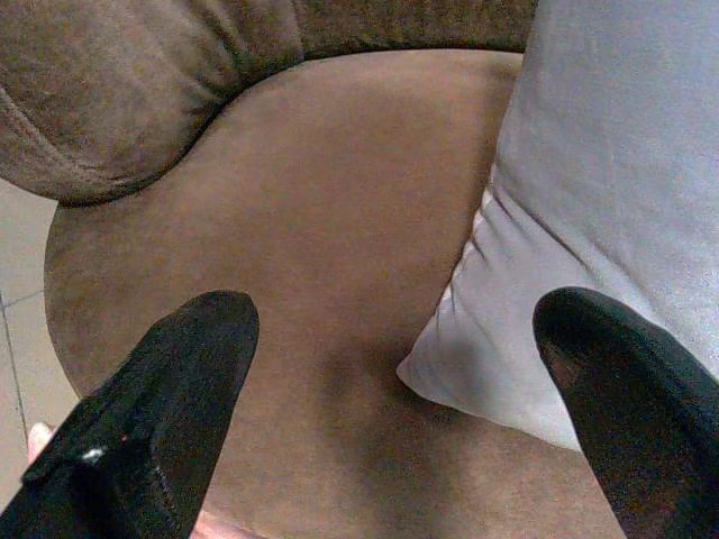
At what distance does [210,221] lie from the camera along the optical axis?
41.0 cm

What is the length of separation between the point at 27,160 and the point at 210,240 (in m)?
0.148

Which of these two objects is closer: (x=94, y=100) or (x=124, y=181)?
(x=94, y=100)

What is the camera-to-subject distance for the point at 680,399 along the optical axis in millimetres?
64

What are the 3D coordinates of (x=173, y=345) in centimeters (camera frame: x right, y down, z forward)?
(-3.0, 1.2, 7.4)

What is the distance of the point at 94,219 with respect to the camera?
1.404ft

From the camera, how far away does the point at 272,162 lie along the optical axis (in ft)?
1.455

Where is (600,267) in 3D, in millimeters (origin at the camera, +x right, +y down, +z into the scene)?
(95, -1, 183)

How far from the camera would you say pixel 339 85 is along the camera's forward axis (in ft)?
1.659

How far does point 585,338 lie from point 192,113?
46.1 centimetres

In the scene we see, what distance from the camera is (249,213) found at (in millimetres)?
411

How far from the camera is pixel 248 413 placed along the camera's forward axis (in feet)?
1.098

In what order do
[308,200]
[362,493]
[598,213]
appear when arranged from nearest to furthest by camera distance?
[598,213]
[362,493]
[308,200]

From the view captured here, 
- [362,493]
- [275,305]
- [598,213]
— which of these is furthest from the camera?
[275,305]

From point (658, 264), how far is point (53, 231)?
490 millimetres

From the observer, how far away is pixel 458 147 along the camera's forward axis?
0.449 meters

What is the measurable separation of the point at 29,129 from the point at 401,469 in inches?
14.40

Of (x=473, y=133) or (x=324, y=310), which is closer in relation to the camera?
(x=324, y=310)

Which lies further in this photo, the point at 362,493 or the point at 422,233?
the point at 422,233

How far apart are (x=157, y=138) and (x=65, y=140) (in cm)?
8.3

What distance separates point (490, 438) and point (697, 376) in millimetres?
283

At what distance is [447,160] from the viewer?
0.438 metres

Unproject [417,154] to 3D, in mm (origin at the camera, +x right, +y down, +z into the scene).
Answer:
(52, -112, 441)
